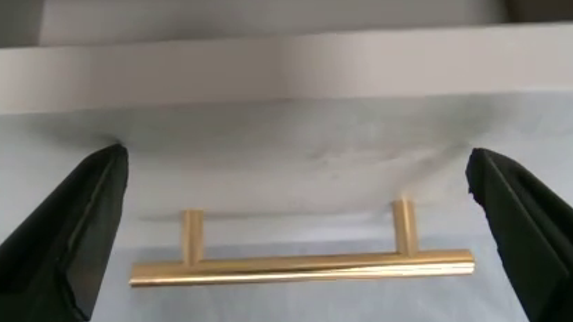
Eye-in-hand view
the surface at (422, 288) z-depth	25.0 in
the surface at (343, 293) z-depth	25.0 in
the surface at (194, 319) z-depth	24.8 in
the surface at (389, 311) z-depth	24.6 in
